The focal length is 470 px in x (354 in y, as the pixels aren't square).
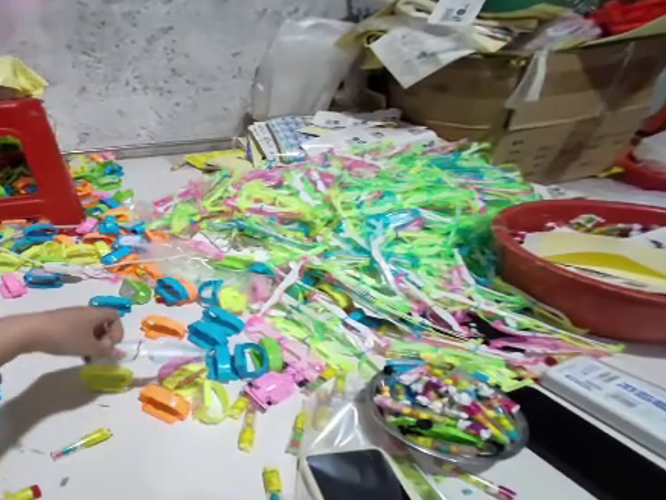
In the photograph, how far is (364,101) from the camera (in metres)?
1.24

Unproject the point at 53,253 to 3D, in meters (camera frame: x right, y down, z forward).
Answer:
(-0.433, 0.002, 0.655)

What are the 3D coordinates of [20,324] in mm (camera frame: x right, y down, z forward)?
(-235, 74, 305)

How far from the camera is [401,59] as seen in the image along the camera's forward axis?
1046 mm

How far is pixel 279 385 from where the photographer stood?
512 mm

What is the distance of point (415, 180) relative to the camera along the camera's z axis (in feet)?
2.98

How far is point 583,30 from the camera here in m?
1.02

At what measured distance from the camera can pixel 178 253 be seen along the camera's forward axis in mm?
708

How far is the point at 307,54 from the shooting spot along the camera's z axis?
1116mm

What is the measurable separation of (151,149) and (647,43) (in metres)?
1.01

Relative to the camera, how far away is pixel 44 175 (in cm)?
70.2

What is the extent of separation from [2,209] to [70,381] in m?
0.46

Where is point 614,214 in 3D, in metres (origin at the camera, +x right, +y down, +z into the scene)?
(0.385, -0.063, 0.894)

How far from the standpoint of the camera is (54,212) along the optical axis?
736 mm
